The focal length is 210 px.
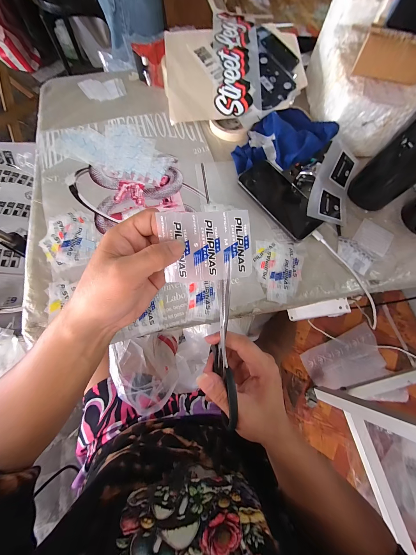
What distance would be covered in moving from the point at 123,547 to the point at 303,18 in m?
1.19

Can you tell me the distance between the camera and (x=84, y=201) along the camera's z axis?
1.277 feet

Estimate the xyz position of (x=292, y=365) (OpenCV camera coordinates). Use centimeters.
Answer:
(41.4, 43.3, 104.4)

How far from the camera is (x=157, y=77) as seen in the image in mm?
463

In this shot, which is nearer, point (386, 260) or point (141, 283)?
point (141, 283)

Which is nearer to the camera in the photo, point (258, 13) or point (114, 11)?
point (258, 13)

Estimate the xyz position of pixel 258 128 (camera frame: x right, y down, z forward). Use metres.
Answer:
(0.109, -0.321, 0.453)

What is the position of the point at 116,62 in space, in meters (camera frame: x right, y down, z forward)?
(-0.288, -0.677, 0.661)

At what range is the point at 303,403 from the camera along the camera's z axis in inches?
38.59

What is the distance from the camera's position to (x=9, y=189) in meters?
0.92

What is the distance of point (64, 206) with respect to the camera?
382mm

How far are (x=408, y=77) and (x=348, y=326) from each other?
104.8 cm

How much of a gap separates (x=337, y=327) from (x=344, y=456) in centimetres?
54.4

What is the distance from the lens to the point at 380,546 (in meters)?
0.24

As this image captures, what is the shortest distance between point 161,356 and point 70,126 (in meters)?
0.67

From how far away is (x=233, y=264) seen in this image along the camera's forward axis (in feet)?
0.70

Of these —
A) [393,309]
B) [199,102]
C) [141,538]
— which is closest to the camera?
[141,538]

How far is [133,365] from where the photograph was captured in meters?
0.53

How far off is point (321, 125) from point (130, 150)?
370 mm

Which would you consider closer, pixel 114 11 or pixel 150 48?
pixel 150 48

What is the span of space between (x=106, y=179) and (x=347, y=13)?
0.53 metres

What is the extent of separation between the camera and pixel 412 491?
90.2 cm

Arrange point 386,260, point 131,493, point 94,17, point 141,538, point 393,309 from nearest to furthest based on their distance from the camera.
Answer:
point 141,538
point 131,493
point 386,260
point 393,309
point 94,17
